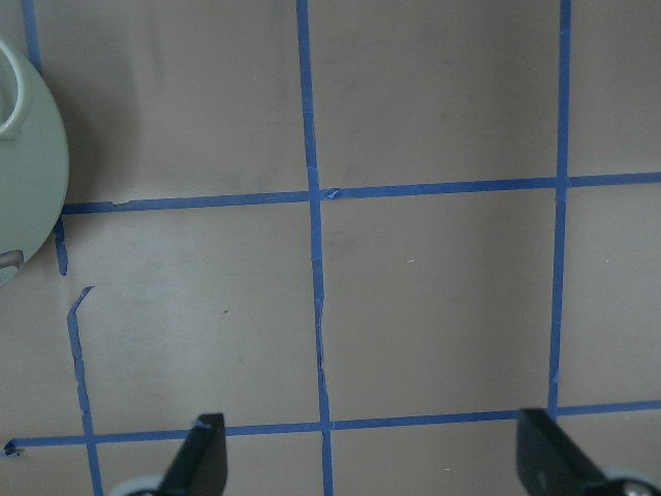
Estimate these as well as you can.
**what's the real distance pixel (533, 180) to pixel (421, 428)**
Roughly 276 millimetres

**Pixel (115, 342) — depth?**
Roughly 479 millimetres

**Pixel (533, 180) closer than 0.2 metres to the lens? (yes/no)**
No

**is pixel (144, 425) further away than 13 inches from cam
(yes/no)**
Yes

